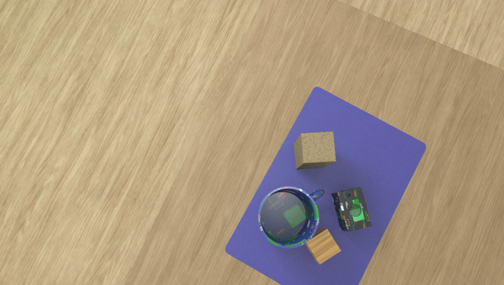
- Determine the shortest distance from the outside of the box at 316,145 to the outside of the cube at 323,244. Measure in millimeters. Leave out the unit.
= 103
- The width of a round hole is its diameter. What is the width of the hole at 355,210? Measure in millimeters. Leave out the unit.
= 21
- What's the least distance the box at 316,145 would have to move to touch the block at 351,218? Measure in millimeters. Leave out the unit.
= 47
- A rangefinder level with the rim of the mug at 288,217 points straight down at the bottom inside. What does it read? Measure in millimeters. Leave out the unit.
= 109
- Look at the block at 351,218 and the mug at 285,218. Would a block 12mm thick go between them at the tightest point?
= yes
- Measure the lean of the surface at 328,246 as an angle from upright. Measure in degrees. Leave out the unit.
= 90
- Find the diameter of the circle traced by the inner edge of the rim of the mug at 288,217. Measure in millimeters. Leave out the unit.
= 83
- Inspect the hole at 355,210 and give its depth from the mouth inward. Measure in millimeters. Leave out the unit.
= 11
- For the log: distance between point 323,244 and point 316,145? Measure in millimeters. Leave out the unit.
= 168
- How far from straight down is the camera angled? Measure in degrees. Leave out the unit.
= 9
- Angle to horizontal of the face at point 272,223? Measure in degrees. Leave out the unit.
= 0
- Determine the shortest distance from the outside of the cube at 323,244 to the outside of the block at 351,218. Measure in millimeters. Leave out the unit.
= 24
